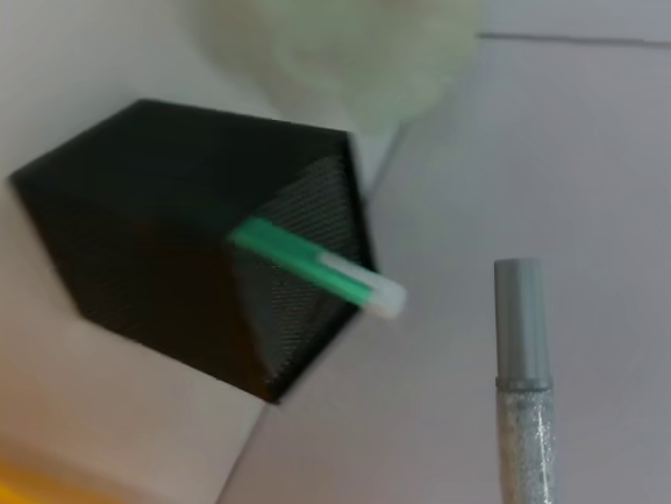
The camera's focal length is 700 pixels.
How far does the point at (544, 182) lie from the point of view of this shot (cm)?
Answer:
41.2 cm
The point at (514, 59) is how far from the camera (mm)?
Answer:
466 mm
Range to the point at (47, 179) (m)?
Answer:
0.258 m
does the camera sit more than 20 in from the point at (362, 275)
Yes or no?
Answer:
no
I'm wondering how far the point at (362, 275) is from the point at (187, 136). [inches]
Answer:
3.3 in
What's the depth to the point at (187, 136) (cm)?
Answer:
26.6 cm
